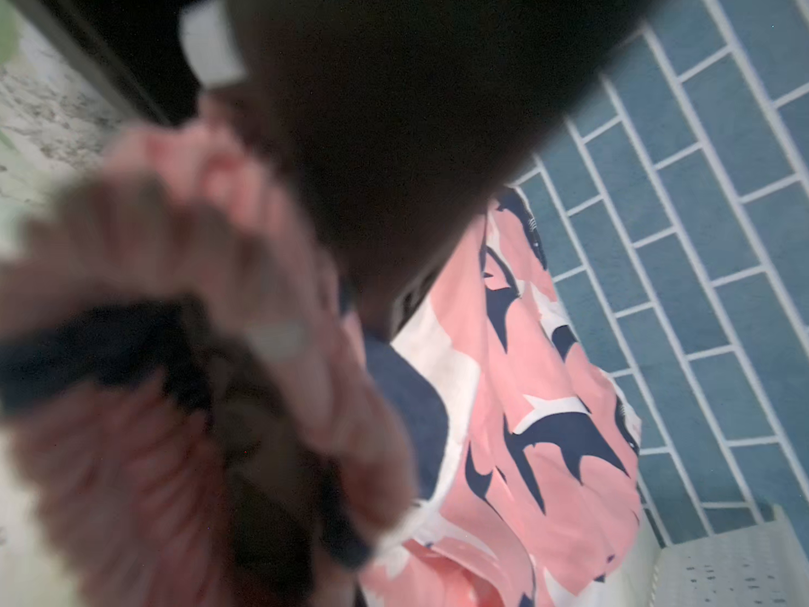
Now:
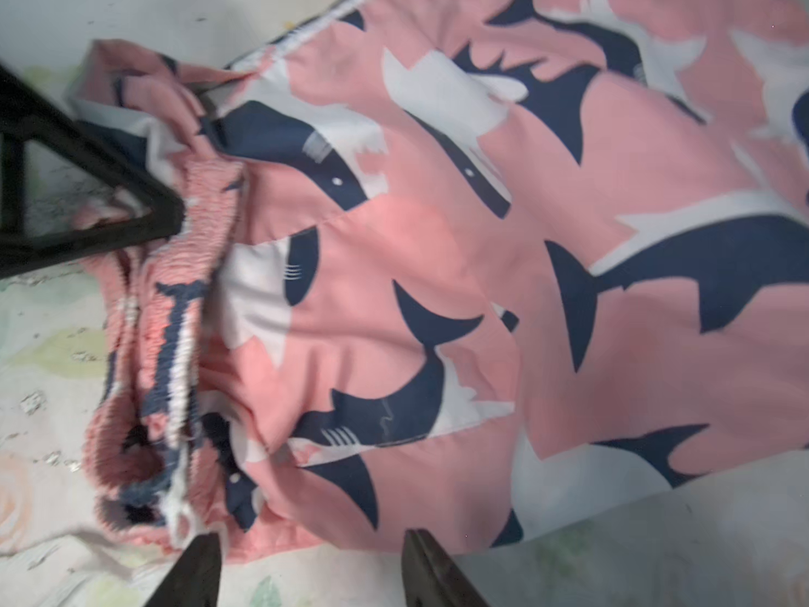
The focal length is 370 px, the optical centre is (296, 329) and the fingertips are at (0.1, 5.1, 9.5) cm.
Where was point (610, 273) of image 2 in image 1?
[524, 433]
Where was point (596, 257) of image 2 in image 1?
[517, 421]
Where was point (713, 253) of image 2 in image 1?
[563, 436]
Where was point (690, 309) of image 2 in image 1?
[561, 464]
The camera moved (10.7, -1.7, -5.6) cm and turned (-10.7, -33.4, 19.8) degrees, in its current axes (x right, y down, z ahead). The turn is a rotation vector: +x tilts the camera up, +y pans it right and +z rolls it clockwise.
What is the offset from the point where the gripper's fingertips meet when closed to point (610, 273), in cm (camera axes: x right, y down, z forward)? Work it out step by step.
In image 1: (524, 433)
Lens distortion: small
With the camera's turn undone = (524, 433) rotated by (10.7, 33.4, -19.8) degrees = (1116, 200)
Disparity in x = 1116 - 610 = 506 px
Pixels from centre = 1116 - 296 = 820 px
Depth = (focal length × move right - pixels from centre × move ahead) / disparity = (370 × 10.7 - 820 × (-5.6)) / 506 = (3959 - (-4592)) / 506 = 8551 / 506 = 16.9 cm
Right of the camera ≈ 14.4 cm
Down from the camera ≈ -2.4 cm
Offset = (right, down, depth) - fingertips = (14.4, -2.4, 16.9) - (0.1, 5.1, 9.5) = (14.3, -7.5, 7.4) cm
Would the fingertips close on that exact spot? no
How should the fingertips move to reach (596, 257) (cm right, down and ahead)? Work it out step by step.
In image 1: (517, 421)
Lens distortion: small
With the camera's turn undone = (517, 421) rotated by (10.7, 33.4, -19.8) degrees = (1082, 183)
Disparity in x = 1082 - 596 = 486 px
Pixels from centre = 1082 - 296 = 786 px
Depth = (focal length × move right - pixels from centre × move ahead) / disparity = (370 × 10.7 - 786 × (-5.6)) / 486 = (3959 - (-4401.6)) / 486 = 8360.6 / 486 = 17.2 cm
Right of the camera ≈ 14.0 cm
Down from the camera ≈ -3.1 cm
Offset = (right, down, depth) - fingertips = (14.0, -3.1, 17.2) - (0.1, 5.1, 9.5) = (13.9, -8.2, 7.7) cm
Would the fingertips close on that exact spot? no
